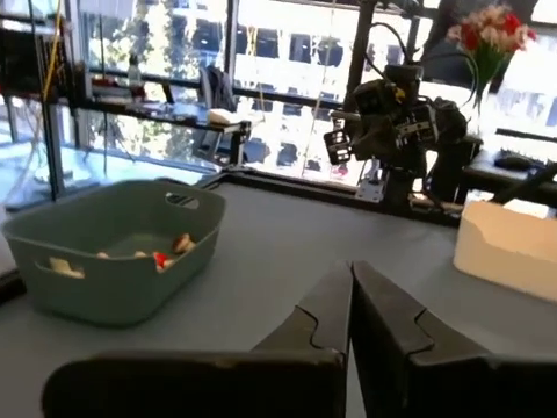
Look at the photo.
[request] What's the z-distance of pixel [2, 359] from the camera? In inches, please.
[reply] That's 11.9 in.
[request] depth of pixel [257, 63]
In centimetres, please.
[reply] Maybe 318.0 cm.
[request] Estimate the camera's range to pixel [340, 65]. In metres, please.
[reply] Pixel [340, 65] sits about 3.026 m away.
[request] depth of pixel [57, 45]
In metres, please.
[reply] It's about 2.006 m away.
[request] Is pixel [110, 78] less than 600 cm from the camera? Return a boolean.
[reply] True
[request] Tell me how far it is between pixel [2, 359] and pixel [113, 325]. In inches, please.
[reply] Estimated: 3.0 in.
